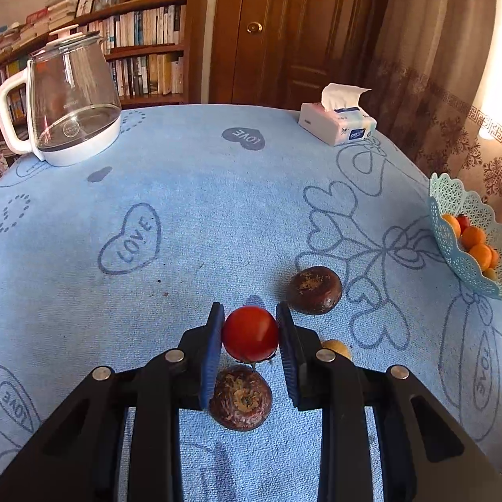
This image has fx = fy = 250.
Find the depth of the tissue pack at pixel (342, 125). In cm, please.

Roughly 34.5cm.

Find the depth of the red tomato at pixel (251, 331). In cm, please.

Roughly 10.2cm.

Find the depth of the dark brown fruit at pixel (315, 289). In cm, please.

Roughly 17.1cm.

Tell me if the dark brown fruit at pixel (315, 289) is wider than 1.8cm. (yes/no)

Yes.

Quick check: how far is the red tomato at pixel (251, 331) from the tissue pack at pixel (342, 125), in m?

Roughly 0.368m.

